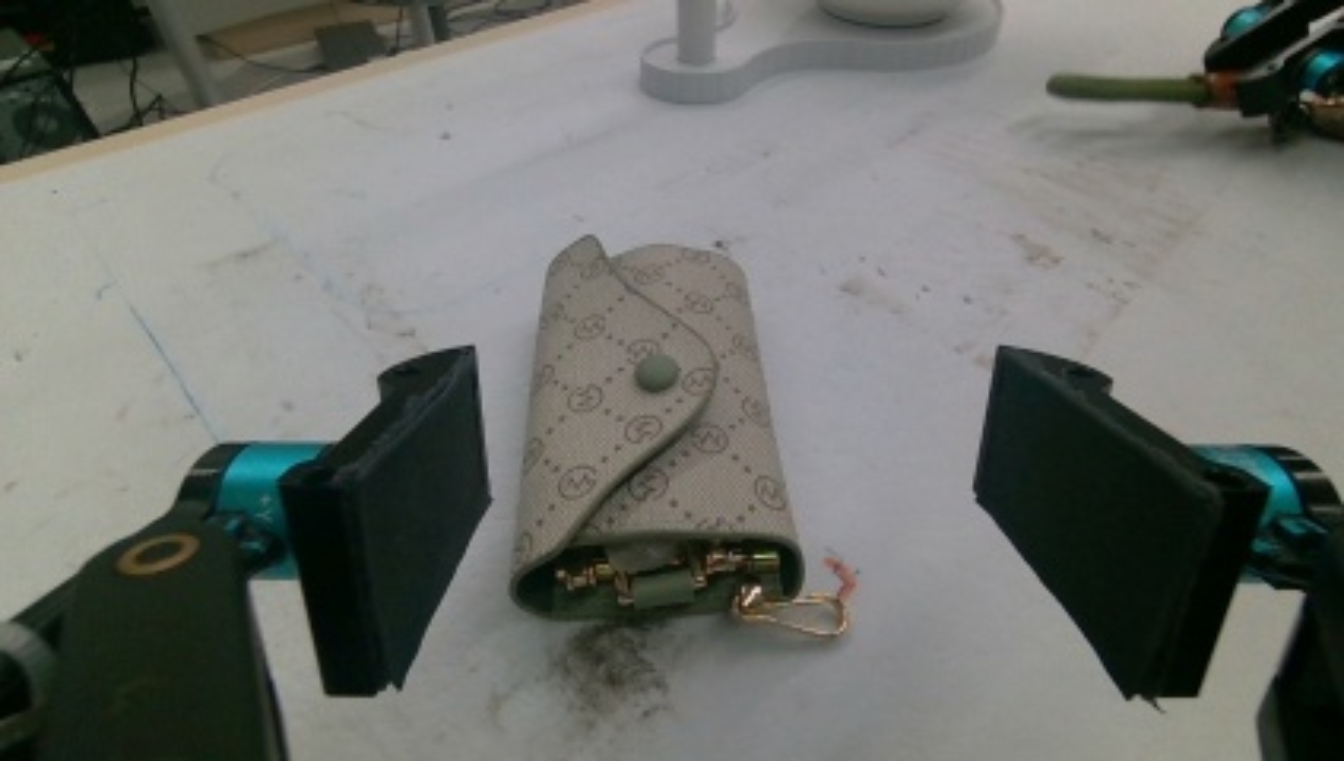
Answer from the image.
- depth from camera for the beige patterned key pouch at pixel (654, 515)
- 142 mm
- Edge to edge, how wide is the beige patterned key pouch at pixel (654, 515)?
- 56 mm
